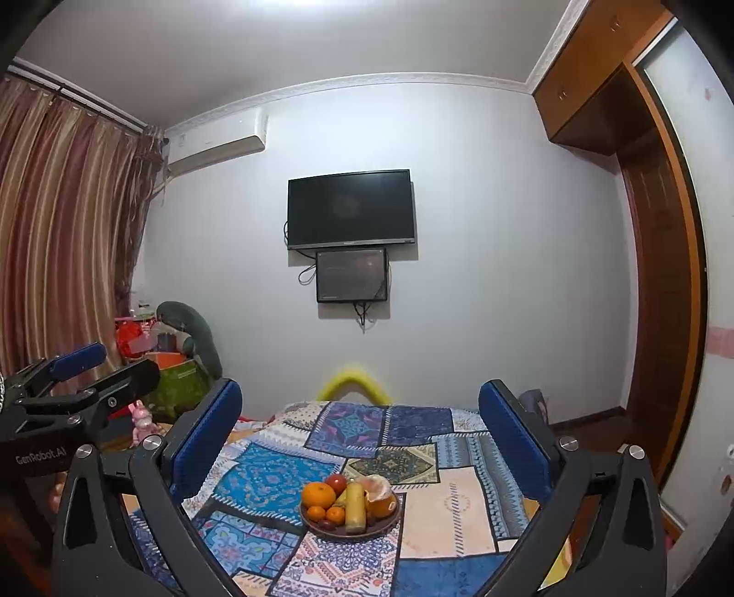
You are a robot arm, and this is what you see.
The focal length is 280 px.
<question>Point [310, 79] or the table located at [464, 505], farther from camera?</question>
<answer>Point [310, 79].</answer>
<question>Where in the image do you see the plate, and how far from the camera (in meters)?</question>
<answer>[386, 521], 0.41 m</answer>
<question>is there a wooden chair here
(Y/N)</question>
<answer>N.</answer>
